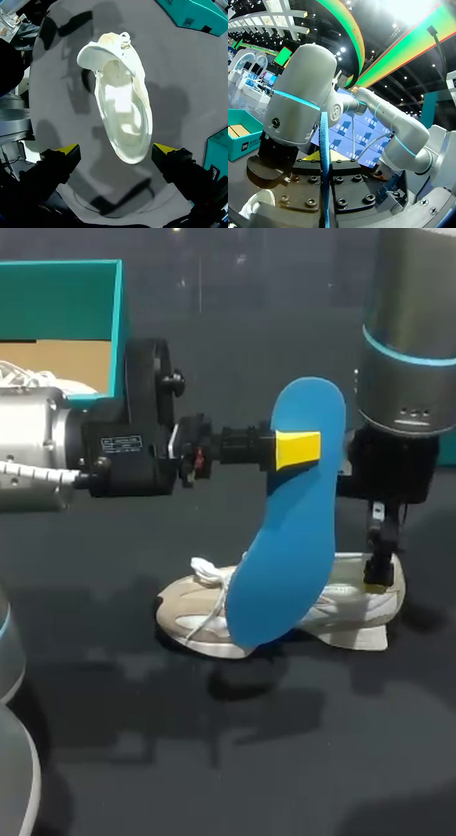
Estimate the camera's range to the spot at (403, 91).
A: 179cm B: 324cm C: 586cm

C

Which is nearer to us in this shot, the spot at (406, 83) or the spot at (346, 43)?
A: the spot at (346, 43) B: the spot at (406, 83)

A

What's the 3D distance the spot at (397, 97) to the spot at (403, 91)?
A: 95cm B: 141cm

A

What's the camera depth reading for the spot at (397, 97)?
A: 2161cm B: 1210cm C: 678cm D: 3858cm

C

